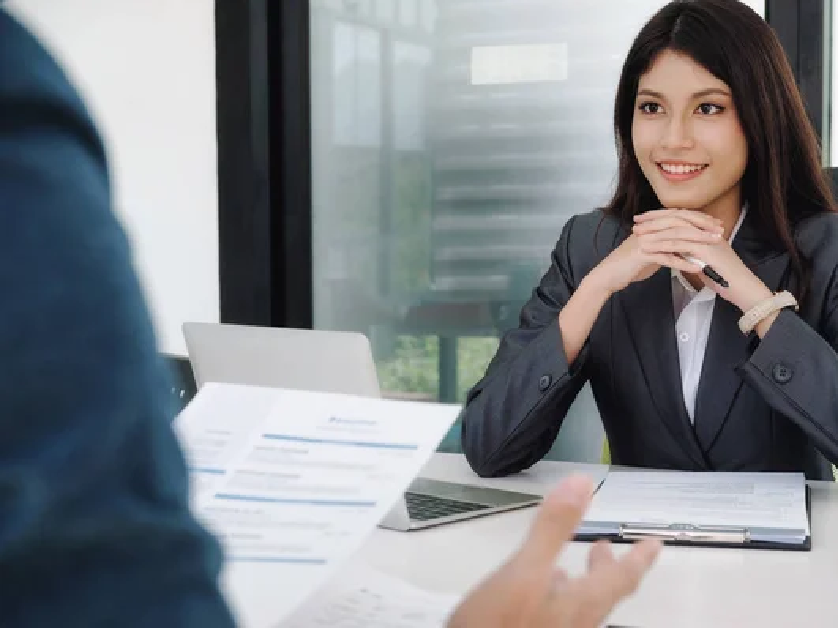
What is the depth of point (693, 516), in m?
1.30
